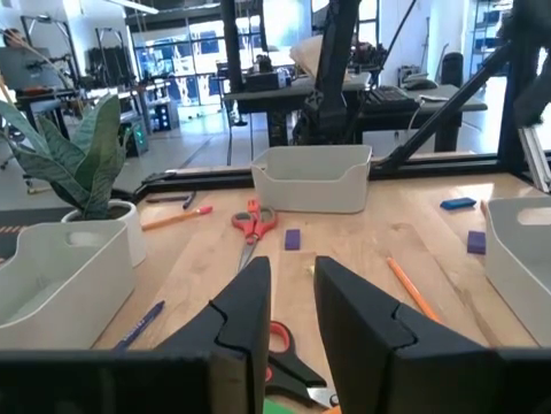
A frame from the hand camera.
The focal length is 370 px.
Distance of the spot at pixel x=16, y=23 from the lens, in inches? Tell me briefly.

From the viewpoint of this photo, the spot at pixel x=16, y=23 is 152.6 inches away.

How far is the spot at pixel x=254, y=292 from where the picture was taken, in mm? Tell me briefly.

The spot at pixel x=254, y=292 is at a depth of 80 millimeters.

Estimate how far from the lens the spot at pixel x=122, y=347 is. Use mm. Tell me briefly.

From the viewpoint of this photo, the spot at pixel x=122, y=347 is 342 millimeters away.

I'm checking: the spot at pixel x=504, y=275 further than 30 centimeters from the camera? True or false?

true

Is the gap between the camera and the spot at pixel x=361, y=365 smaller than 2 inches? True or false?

false

